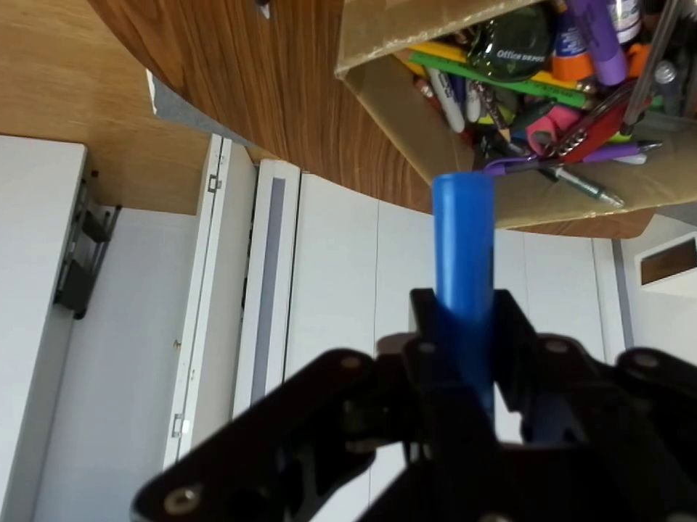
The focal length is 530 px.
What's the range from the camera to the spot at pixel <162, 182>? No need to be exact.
2.8 m
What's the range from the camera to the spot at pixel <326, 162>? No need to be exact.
0.6 m
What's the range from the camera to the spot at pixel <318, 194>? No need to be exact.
2.6 m
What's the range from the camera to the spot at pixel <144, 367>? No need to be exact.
2.6 m
